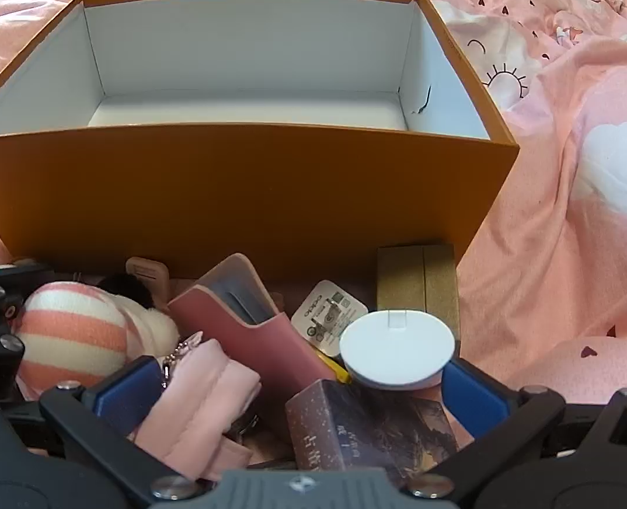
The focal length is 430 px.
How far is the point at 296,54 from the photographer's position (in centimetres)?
36.9

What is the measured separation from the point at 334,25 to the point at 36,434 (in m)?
0.368

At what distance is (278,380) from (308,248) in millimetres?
85

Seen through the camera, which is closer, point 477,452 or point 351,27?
point 477,452

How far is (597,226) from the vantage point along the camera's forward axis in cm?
27.8

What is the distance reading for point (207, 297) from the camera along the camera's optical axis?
183 mm

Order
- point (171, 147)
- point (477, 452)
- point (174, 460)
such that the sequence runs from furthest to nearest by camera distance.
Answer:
point (171, 147) > point (174, 460) > point (477, 452)

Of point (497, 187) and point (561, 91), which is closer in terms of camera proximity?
point (497, 187)

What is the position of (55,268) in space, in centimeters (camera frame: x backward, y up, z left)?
(-25.3, -0.9, 16.9)

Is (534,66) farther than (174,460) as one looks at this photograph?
Yes

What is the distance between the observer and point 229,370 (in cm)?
15.7

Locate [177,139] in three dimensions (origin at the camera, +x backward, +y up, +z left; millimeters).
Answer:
(-182, 50, 59)

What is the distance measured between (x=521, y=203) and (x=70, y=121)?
1.256 ft

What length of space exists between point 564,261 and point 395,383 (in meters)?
0.222

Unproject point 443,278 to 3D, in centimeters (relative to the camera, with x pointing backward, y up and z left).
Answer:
(-22.5, -1.3, -6.8)

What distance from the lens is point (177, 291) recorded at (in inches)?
10.13

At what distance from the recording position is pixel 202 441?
140 millimetres

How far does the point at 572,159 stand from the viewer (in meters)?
0.343

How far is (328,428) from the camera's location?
152 millimetres

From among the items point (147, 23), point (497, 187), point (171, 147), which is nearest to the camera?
point (171, 147)

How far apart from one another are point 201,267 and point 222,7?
22.9 centimetres

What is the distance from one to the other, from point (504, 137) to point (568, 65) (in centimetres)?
34.1

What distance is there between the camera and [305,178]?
0.667 ft
